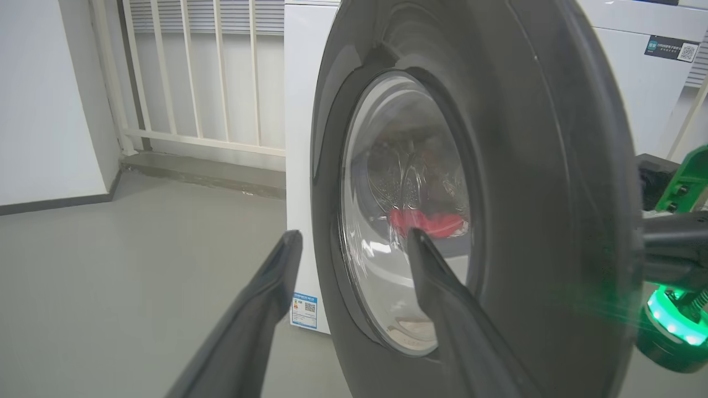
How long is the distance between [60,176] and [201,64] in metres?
0.870

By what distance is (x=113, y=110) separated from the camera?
1.315m

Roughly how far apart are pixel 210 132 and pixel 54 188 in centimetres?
78.5

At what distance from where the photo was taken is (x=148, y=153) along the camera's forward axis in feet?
4.918

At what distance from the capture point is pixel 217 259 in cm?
94.9

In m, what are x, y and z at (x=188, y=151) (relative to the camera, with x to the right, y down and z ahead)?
(-0.917, -0.227, 1.480)

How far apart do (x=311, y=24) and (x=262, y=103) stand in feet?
2.799

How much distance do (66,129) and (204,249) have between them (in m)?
0.904

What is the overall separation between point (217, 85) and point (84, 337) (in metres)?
1.002

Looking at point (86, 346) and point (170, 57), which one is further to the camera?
point (170, 57)

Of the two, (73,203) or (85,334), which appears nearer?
(85,334)

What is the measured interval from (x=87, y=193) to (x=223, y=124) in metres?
0.768

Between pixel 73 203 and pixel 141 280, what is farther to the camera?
pixel 73 203

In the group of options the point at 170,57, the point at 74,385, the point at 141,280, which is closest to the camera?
the point at 74,385

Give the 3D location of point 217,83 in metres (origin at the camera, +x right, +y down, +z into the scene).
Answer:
(-0.599, -0.478, 1.170)

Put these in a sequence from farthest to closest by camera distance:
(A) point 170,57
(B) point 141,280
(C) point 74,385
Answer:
(A) point 170,57 → (B) point 141,280 → (C) point 74,385

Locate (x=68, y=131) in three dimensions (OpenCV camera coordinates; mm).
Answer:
(-1288, -275, 1145)

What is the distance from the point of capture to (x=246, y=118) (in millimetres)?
1228

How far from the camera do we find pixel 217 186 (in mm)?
1439

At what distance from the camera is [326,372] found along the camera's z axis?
0.593m

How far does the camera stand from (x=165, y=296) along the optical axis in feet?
2.527

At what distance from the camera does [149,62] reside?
117.8 cm

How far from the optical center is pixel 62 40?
40.15 inches
